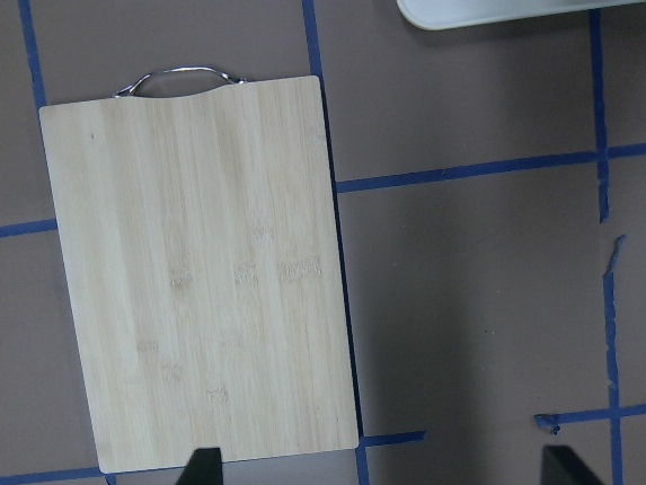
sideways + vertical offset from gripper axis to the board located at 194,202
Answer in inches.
5.5 inches left, then 3.3 inches up
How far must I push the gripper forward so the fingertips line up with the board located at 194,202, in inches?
12.0 inches
